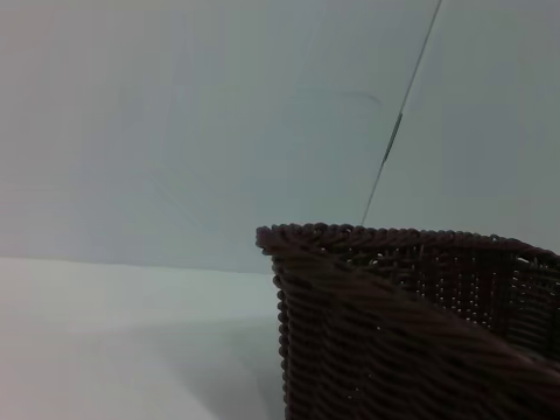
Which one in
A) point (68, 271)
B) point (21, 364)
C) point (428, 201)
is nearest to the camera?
point (21, 364)

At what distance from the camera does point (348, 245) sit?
0.395 meters

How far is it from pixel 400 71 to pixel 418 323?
15.11 inches

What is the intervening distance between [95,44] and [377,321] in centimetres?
28.2

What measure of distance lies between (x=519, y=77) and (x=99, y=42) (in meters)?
0.438

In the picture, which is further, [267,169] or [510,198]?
[510,198]

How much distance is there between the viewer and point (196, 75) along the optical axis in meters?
0.513

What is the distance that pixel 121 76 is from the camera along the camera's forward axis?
0.484m

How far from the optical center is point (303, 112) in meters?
0.576

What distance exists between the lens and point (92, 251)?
524 mm

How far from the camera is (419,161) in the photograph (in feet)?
2.219

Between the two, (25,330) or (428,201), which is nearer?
(25,330)

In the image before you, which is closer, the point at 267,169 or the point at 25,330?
the point at 25,330

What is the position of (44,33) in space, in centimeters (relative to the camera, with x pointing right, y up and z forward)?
(-14.6, 11.0, 44.7)

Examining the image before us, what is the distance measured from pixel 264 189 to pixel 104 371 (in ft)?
0.760

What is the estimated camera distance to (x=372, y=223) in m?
0.678

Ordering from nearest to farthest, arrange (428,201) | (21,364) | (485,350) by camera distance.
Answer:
(485,350) < (21,364) < (428,201)

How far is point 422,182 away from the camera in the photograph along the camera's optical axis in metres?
0.691

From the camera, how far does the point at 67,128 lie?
1.565 feet

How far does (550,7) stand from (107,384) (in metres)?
0.568

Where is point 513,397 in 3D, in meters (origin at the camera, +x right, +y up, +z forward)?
(0.084, -0.067, 0.255)

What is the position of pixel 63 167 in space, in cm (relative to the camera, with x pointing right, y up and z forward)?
(-14.7, 2.9, 48.6)

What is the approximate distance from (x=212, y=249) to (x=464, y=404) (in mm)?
336
